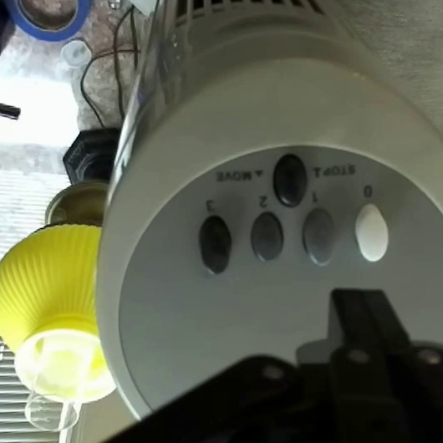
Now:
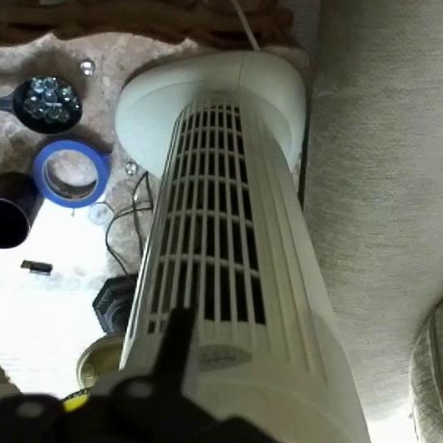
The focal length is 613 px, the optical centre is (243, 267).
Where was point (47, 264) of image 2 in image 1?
[14, 108]
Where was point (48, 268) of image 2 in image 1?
[16, 112]
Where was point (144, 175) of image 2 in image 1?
[129, 10]
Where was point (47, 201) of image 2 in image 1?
[18, 29]
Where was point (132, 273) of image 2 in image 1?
[109, 127]
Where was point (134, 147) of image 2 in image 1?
out of view
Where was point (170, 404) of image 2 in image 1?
on the gripper
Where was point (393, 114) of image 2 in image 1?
out of view
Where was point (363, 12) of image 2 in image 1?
out of view
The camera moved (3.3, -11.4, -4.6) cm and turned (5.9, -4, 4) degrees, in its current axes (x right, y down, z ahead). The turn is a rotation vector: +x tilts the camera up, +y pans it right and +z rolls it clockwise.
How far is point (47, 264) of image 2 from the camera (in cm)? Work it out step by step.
Same point in image 1: (14, 108)
Lens distortion: small
With the camera's turn undone = (14, 108) rotated by (-5.9, 4, -4) degrees = (58, 191)
Shift in y = 191 - 264 = -73 px
Pixels from centre = 191 - 267 = -76 px
Depth = (focal length · move down - pixels from centre · move ahead) / shift = (613 · (-11.4) - (-76) · (-4.6)) / (-73) = (-6988.2 - 349.6) / (-73) = -7337.8 / (-73) = 100.5 cm
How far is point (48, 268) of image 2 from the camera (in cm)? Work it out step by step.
Same point in image 1: (16, 112)
Lens distortion: small
With the camera's turn undone = (16, 112) rotated by (-5.9, 4, -4) degrees = (60, 194)
Shift in y = 194 - 268 = -74 px
Pixels from centre = 194 - 267 = -73 px
Depth = (focal length · move down - pixels from centre · move ahead) / shift = (613 · (-11.4) - (-73) · (-4.6)) / (-74) = (-6988.2 - 335.8) / (-74) = -7324 / (-74) = 99.0 cm
